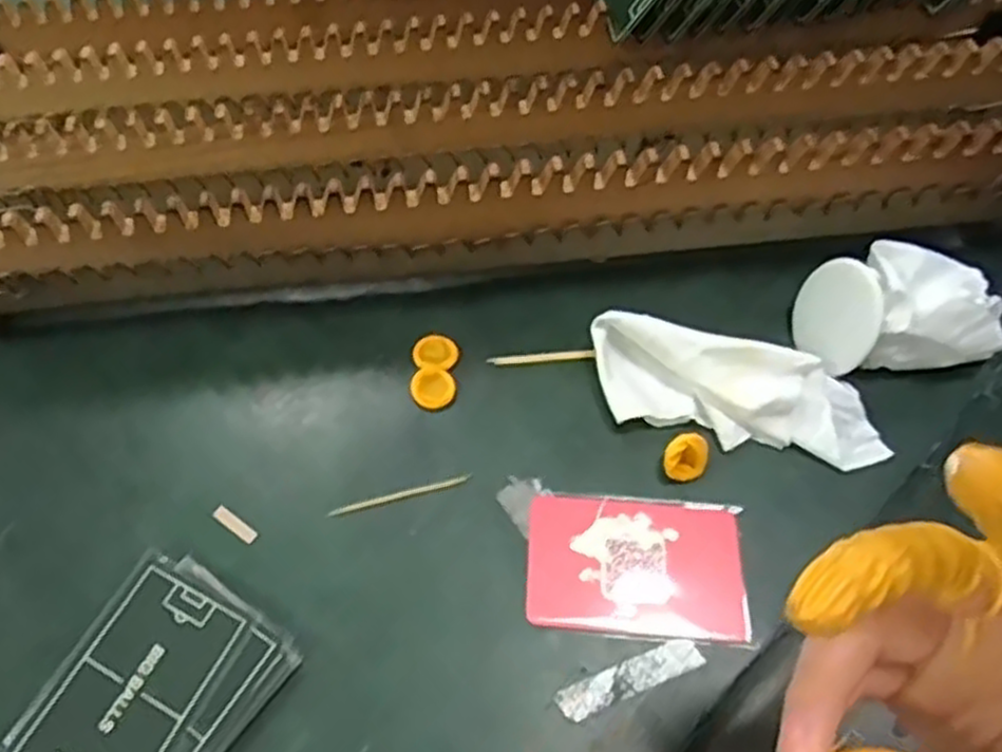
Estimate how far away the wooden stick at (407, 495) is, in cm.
34.6
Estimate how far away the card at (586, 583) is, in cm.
32.8
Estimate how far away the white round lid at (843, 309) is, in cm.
36.9
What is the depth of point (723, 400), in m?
0.344
